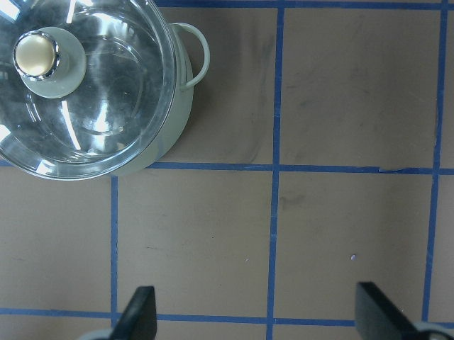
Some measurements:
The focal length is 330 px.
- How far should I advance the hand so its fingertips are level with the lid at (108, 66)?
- 261 mm
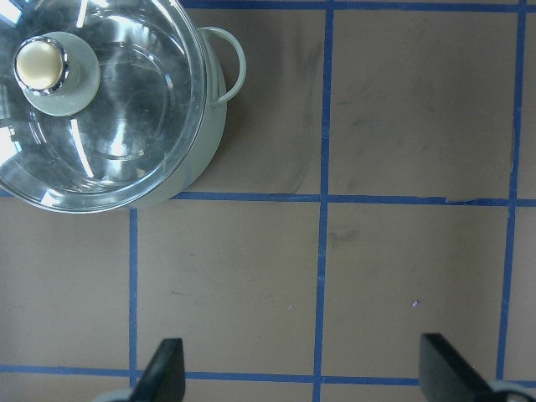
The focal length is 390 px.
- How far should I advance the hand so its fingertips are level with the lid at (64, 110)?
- 185 mm
